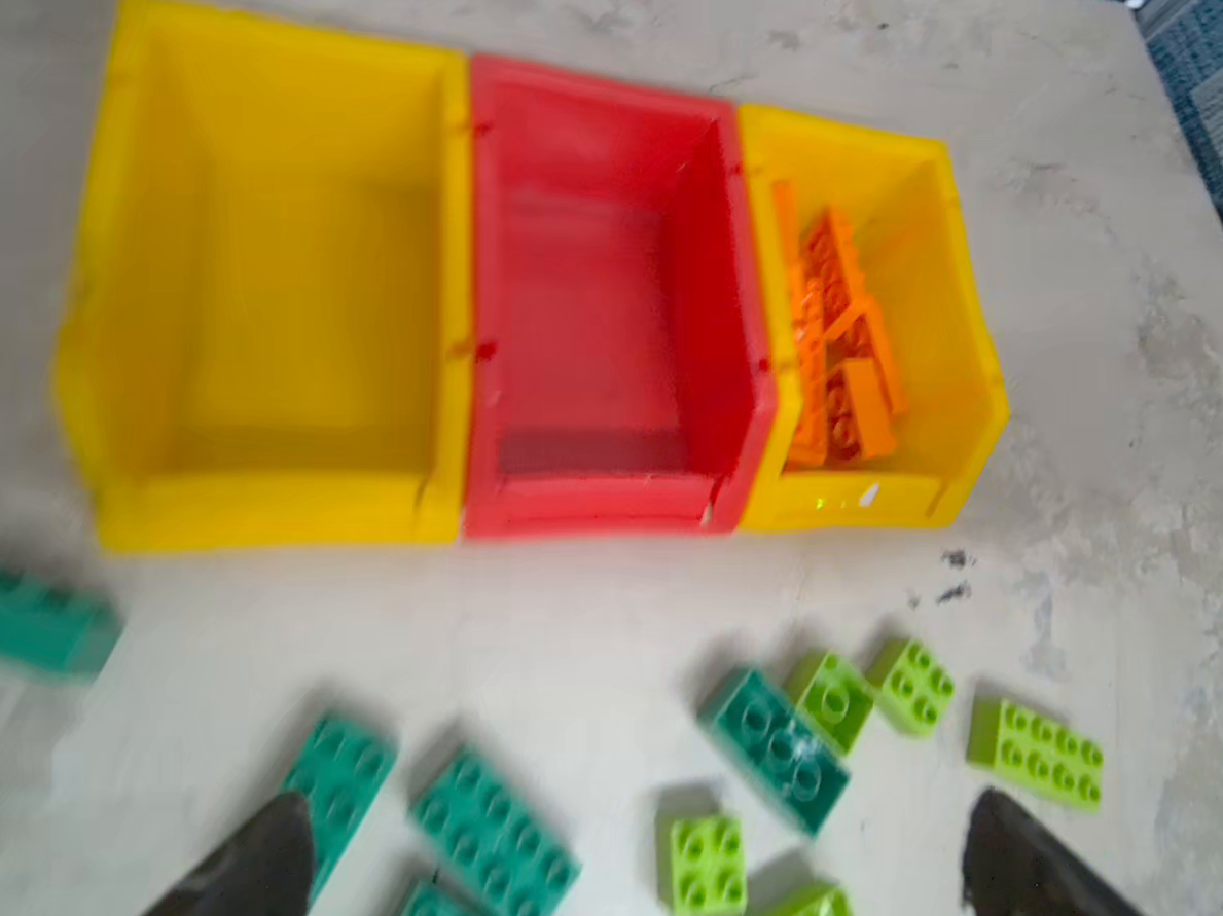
Suppose a drawer is sized exactly for the yellow bin located at (260, 381). Could the dark teal lego located at (507, 856) go in it? Format: JSON Answer: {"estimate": "yes"}
Comparing the dark teal lego located at (507, 856) with the red bin located at (624, 364), is it an error to call the dark teal lego located at (507, 856) the larger one? Format: JSON Answer: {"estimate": "yes"}
If the image were flipped top to bottom before planning, on which side, right or left, would the yellow bin located at (260, 381) appear? Format: JSON Answer: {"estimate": "left"}
